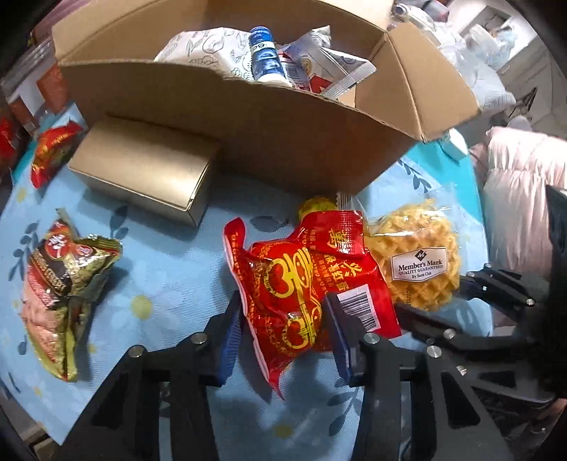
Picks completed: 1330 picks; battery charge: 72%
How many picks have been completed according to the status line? The status line says 1330 picks have been completed.
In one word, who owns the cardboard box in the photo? Unknown
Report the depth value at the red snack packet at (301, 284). 3.9 in
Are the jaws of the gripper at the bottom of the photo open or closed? The gripper is open, with its fingers spread apart.
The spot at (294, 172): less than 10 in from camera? yep
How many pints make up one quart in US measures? One US quart is made up of 2 pints.
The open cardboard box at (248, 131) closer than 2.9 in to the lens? nope
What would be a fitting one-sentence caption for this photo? A black robotic gripper reaches toward snack packets beside a cardboard box on a blue patterned cloth.
